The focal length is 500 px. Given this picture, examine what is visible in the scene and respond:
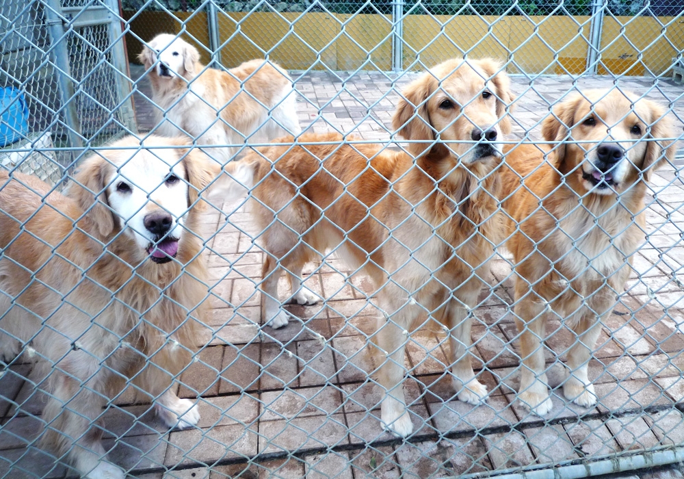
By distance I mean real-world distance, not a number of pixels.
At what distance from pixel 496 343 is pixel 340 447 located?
1237 mm

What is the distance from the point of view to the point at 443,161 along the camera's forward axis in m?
2.23

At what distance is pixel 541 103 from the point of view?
8.27 metres

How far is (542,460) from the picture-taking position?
7.43ft

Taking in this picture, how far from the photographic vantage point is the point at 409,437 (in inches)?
92.0

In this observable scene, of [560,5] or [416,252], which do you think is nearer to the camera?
[560,5]

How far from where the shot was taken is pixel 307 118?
324 inches

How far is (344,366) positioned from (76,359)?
1.26m

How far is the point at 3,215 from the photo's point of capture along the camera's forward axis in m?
2.41

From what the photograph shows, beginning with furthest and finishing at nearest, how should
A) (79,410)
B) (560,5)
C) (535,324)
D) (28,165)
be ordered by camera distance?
(28,165) > (535,324) > (79,410) > (560,5)

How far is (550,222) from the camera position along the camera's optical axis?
2490 mm

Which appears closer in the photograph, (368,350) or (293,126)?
(368,350)

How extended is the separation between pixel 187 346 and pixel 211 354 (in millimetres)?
599

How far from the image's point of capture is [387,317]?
2328 mm

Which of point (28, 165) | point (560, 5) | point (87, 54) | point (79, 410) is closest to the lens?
point (560, 5)

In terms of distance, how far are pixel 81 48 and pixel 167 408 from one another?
4.81m

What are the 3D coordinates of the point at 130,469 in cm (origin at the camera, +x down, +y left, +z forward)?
(100, 92, 217)

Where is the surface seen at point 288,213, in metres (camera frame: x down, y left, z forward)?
(-0.16, 0.33, 3.03)

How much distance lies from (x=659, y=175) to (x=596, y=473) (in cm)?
431

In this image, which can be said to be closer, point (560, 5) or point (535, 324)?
point (560, 5)

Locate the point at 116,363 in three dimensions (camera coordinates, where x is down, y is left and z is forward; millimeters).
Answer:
(531, 965, 2135)

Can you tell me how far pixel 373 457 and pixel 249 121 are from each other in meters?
5.18

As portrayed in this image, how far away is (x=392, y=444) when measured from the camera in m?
2.39
